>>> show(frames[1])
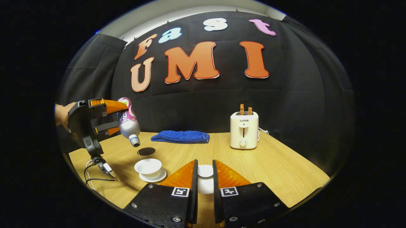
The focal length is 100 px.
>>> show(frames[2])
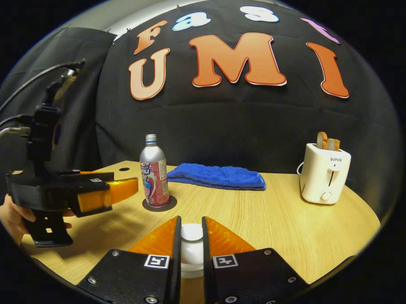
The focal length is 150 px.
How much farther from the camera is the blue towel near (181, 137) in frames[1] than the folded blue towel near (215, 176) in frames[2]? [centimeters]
9.4

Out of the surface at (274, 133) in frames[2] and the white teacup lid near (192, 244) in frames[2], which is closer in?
white teacup lid near (192, 244) in frames[2]

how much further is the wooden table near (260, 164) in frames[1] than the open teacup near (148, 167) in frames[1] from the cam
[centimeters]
4.3

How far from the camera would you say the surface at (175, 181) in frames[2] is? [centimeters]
50.8

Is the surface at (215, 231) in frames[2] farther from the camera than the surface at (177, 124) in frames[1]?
no

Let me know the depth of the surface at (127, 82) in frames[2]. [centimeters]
65.9

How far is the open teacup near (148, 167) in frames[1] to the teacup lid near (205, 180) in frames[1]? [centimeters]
20.3

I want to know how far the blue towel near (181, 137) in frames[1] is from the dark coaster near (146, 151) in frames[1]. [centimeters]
22.8

